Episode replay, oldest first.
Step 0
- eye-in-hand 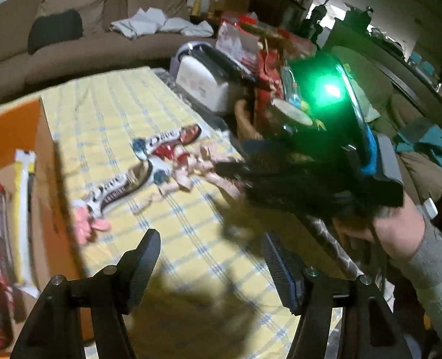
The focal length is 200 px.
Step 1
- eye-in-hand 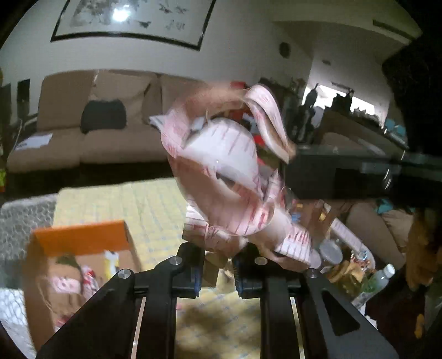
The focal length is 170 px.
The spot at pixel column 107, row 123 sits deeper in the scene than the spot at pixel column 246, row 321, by 77.5 cm.
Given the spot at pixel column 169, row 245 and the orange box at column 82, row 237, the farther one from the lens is the spot at pixel column 169, row 245.
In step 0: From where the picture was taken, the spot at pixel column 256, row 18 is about 163.7 cm away.
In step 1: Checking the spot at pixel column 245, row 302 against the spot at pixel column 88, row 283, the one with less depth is the spot at pixel column 88, row 283.
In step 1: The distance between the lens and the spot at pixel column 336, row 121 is 146.9 cm.
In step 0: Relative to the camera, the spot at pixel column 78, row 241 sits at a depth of 17.2 cm.
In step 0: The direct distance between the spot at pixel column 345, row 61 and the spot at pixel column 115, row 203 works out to 167.0 cm.
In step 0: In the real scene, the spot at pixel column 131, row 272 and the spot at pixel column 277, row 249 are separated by 7.4 cm, point to point.
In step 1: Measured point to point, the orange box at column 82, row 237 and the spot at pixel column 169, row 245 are 21.6 cm apart.
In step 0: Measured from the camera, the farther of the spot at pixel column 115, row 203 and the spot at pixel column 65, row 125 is the spot at pixel column 65, row 125.
